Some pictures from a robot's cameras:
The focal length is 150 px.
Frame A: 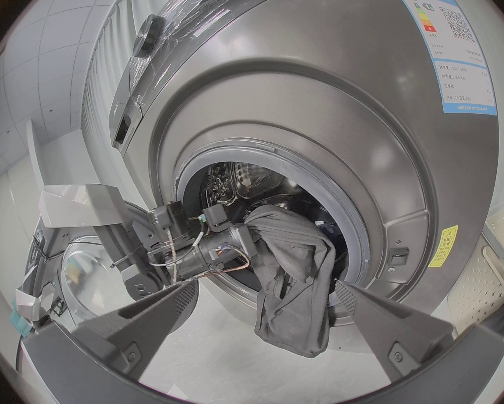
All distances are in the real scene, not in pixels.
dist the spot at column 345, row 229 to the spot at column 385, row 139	88 millimeters
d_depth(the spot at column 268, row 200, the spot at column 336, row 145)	437 millimeters
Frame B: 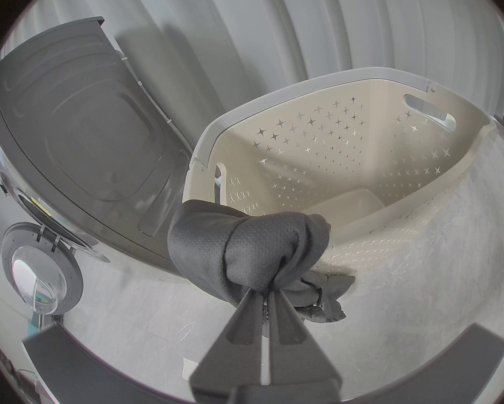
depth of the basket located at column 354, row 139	297 millimeters
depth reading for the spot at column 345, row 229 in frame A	130 millimeters
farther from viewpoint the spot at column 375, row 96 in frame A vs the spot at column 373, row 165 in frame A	the spot at column 373, row 165 in frame A
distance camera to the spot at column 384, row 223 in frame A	110 millimeters
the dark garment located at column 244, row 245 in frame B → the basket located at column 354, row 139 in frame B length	374 millimeters
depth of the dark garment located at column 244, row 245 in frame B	71 millimeters
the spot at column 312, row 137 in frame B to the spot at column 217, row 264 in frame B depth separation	219 millimeters
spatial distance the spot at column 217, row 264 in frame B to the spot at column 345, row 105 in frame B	351 millimeters
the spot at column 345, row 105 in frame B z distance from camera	242 millimeters
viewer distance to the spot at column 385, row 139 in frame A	80 millimeters
